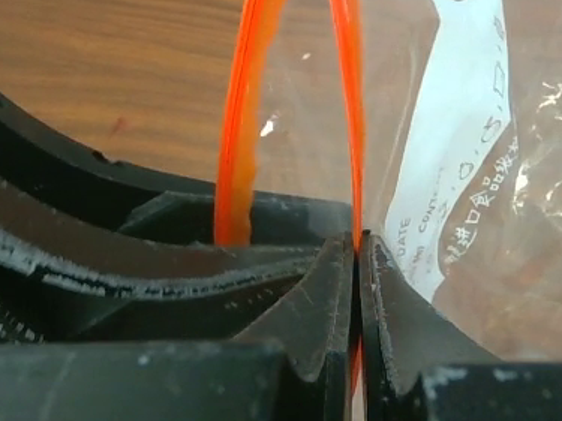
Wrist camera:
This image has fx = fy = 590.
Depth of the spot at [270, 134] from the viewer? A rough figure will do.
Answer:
About 0.46 meters from the camera.
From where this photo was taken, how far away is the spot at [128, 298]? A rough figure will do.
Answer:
That's 0.12 meters.
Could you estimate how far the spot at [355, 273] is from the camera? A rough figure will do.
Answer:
I'd say 0.12 meters.
